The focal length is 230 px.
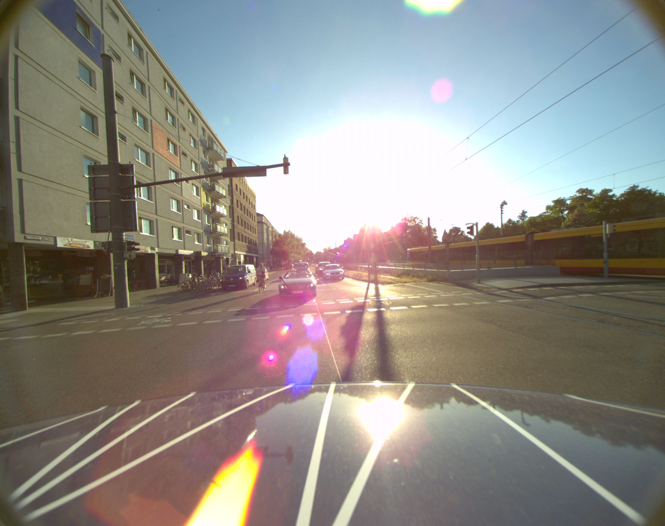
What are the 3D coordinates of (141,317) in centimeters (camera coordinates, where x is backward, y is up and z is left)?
(-921, -205, 758)

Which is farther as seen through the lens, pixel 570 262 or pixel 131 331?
pixel 570 262

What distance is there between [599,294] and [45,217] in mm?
24527

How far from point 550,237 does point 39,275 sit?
3851 cm

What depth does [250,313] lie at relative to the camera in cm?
867

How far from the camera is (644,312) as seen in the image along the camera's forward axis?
6.18 meters

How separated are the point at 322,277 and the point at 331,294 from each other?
45.9 ft

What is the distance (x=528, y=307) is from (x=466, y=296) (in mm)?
2464

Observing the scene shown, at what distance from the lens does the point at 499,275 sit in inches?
608

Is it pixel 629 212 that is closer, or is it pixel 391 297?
pixel 391 297

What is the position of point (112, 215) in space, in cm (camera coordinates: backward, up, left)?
(-1066, 228, 1012)

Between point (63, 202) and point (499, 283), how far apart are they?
23613mm

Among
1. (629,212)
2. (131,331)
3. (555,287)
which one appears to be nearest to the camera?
(131,331)

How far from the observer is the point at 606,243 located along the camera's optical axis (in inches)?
530

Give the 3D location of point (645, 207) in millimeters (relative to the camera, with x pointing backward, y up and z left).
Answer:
(-48312, 11884, -64484)

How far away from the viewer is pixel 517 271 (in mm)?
15626

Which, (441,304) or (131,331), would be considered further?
(441,304)

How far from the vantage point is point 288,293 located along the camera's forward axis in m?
10.5

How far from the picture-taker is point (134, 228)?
11.3m

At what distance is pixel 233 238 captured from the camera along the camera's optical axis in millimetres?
41380

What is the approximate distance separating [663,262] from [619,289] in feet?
17.3

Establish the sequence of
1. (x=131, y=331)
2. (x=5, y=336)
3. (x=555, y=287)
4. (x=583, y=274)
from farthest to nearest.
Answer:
(x=583, y=274) → (x=555, y=287) → (x=5, y=336) → (x=131, y=331)

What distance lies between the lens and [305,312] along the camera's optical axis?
8.07 metres
